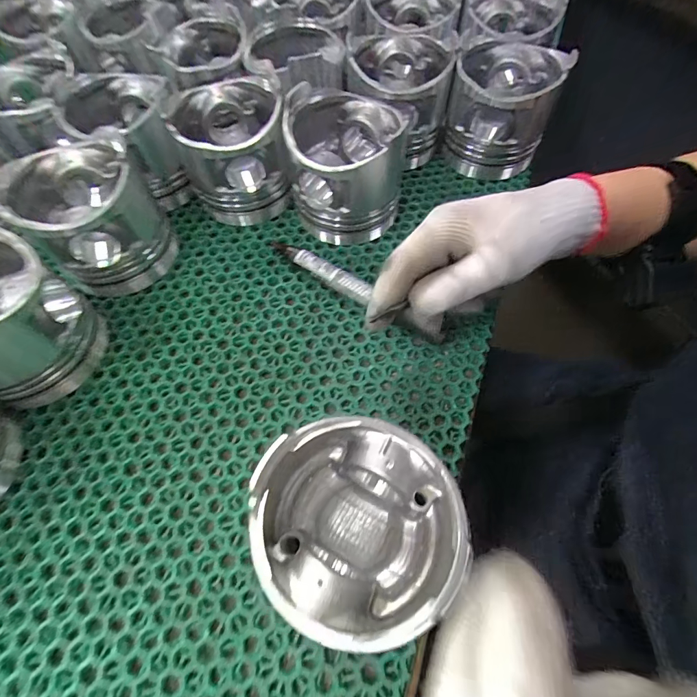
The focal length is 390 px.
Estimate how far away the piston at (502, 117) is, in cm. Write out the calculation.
Endpoints: (521, 41), (491, 181)
True size ≈ 13.1 cm
Size in the image = √((521 - 491)² + (181 - 41)²) = 143 px
Distance = focal length × true size / size in the image = 390 × 13.1 / 143 = 35.7 cm
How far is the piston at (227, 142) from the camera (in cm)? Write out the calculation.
Endpoints: (230, 79), (230, 225)
True size ≈ 12.3 cm
Size in the image = 225 - 79 = 146 px
Distance = focal length × true size / size in the image = 390 × 12.3 / 146 = 32.9 cm
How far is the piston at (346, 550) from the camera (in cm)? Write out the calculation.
Endpoints: (360, 416), (360, 654)
True size ≈ 12.0 cm
Size in the image = 654 - 416 = 238 px
Distance = focal length × true size / size in the image = 390 × 12.0 / 238 = 19.7 cm
